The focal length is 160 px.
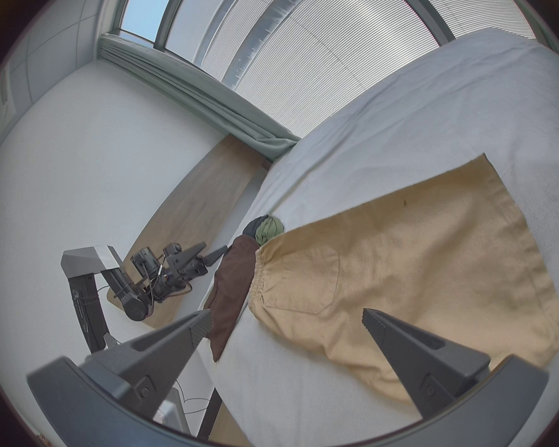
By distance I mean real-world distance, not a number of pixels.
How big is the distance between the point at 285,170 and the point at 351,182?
63.8 cm

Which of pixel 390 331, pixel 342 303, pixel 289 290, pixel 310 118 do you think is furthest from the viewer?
pixel 310 118

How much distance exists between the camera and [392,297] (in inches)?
5.89

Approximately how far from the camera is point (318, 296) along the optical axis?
0.24m

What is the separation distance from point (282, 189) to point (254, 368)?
26.56 inches

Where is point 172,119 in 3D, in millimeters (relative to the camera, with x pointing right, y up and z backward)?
(-875, 848, -1056)

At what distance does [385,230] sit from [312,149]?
0.70 metres

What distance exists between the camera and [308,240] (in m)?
0.31

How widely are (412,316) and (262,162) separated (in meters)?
1.45

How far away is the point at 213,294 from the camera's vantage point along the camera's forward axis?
1.778 feet

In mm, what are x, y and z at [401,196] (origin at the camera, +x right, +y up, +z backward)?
(173, 41, -197)

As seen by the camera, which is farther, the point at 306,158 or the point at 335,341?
the point at 306,158

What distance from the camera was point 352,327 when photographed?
0.17m

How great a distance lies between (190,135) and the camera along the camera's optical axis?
3.671 feet

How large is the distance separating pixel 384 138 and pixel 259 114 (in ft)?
3.45

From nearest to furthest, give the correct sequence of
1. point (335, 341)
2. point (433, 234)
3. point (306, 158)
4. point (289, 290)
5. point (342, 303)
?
point (433, 234) → point (335, 341) → point (342, 303) → point (289, 290) → point (306, 158)

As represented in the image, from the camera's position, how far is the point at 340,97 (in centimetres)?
92.1

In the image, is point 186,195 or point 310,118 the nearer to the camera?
point 186,195

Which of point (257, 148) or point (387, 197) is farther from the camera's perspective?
point (257, 148)

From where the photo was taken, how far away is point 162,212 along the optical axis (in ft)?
2.83

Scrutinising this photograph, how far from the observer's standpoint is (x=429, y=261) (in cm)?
13.7

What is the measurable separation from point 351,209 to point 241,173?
3.787 feet

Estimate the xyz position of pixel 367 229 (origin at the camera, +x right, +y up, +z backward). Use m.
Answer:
(0.138, -0.008, -0.235)
